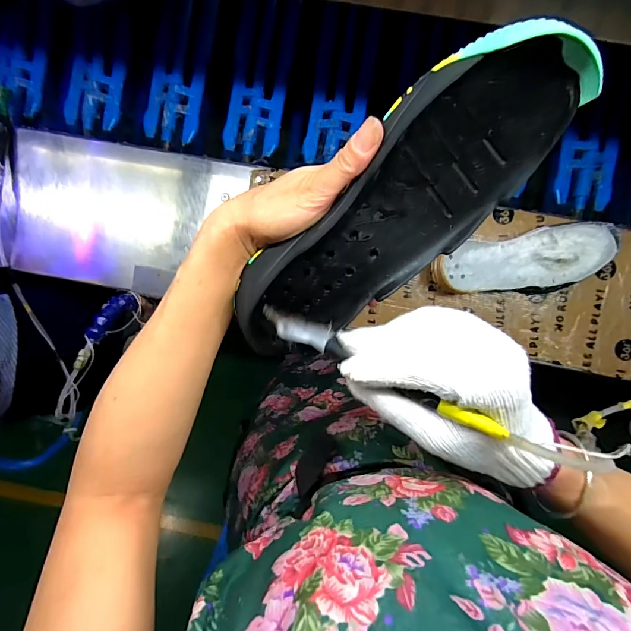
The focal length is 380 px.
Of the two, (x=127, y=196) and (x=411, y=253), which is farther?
(x=127, y=196)

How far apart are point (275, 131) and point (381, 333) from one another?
0.535 meters

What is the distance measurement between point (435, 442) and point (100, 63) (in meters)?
0.801

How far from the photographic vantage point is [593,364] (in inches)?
24.59

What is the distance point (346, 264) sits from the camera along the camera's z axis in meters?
0.282

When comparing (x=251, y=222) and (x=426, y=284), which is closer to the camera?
(x=251, y=222)

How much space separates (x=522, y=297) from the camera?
61.7 cm

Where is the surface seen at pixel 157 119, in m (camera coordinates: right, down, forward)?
(-0.271, -0.336, 0.655)

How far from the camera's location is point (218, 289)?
27.3 cm

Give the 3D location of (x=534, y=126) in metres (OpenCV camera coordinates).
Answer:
(0.129, -0.111, 0.226)

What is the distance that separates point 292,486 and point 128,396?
181mm

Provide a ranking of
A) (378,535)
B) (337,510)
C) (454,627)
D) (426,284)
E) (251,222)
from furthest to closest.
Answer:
(426,284) > (251,222) > (337,510) > (378,535) > (454,627)

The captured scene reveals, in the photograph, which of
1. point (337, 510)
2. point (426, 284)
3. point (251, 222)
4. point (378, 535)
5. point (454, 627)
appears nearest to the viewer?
point (454, 627)

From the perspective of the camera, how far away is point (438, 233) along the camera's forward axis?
0.277 meters

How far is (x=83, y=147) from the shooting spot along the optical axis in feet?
2.060

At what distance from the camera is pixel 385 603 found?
0.546ft

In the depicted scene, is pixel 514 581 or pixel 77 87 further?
pixel 77 87

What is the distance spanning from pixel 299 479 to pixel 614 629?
9.76 inches

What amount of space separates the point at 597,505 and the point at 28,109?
36.26 inches

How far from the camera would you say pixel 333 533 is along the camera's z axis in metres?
0.204

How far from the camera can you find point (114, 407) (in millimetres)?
266

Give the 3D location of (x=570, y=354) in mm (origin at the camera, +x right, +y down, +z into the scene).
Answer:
(415, 63, 624)

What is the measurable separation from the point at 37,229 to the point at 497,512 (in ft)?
2.491
